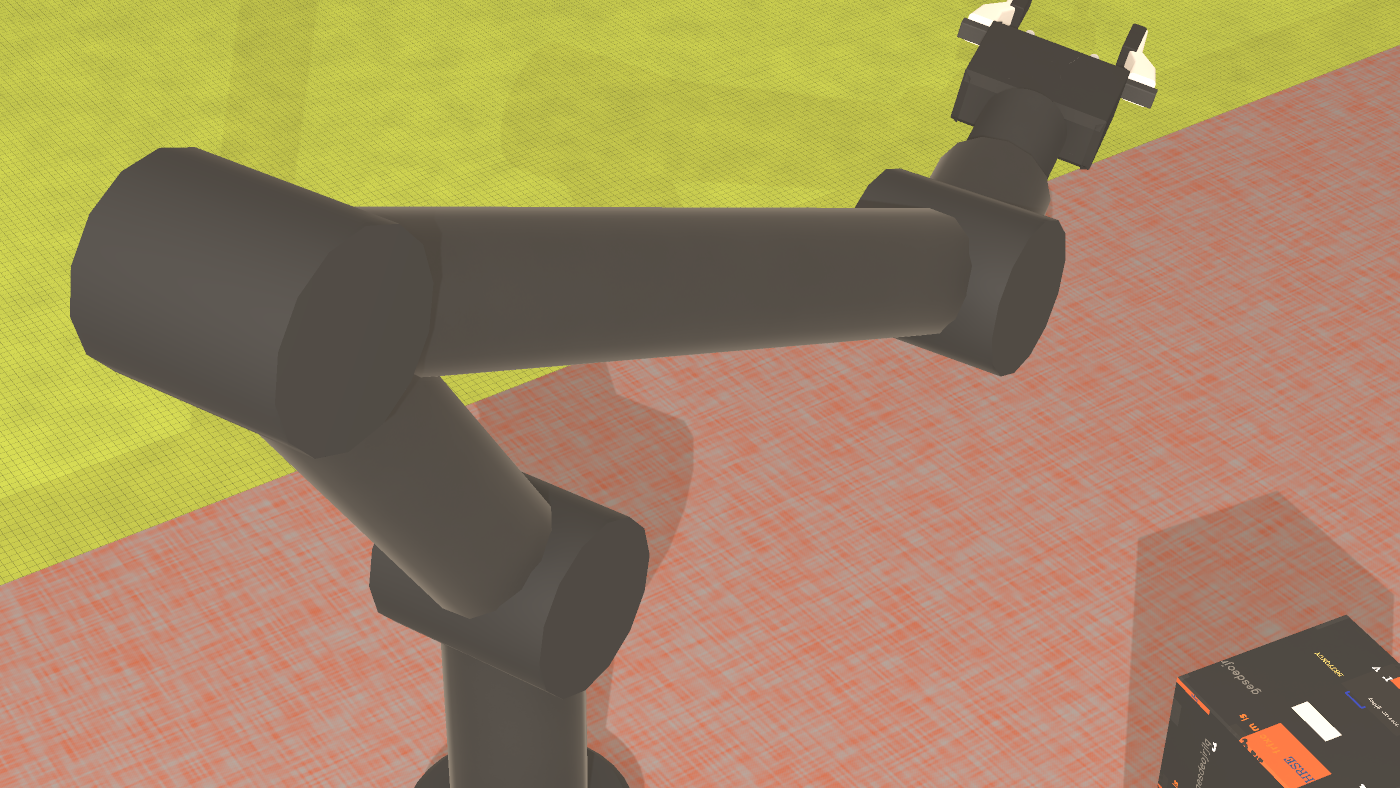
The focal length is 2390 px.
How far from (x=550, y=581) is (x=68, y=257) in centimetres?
220.7

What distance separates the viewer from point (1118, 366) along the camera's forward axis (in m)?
1.298

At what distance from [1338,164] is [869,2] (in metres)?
2.091

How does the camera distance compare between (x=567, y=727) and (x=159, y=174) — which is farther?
(x=567, y=727)

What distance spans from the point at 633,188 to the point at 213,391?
2.414 metres

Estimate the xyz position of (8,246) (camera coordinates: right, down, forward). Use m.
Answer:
(-0.852, -0.182, 2.947)

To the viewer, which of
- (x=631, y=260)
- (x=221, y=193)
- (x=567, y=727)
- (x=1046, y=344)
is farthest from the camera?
(x=1046, y=344)

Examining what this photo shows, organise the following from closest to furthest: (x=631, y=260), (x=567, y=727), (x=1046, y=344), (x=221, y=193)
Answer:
(x=221, y=193)
(x=631, y=260)
(x=567, y=727)
(x=1046, y=344)

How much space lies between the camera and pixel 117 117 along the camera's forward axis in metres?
3.207

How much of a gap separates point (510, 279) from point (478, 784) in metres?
0.258

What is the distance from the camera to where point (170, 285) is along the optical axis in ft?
2.226

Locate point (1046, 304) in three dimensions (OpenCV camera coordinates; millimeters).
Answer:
(154, -40, 1064)

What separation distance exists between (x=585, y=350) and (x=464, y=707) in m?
0.178

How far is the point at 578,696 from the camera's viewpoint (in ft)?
3.042

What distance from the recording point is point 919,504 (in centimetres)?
119.9

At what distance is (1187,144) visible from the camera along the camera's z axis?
1493 millimetres

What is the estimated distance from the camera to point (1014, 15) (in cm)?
122.2

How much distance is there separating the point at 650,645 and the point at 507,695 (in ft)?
0.699

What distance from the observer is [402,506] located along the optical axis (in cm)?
78.2

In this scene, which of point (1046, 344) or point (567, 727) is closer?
point (567, 727)

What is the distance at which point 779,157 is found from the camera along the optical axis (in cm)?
315.1

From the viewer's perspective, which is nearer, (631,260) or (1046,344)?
(631,260)

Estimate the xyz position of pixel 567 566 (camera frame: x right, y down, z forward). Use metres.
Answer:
(-0.048, 0.062, 0.858)
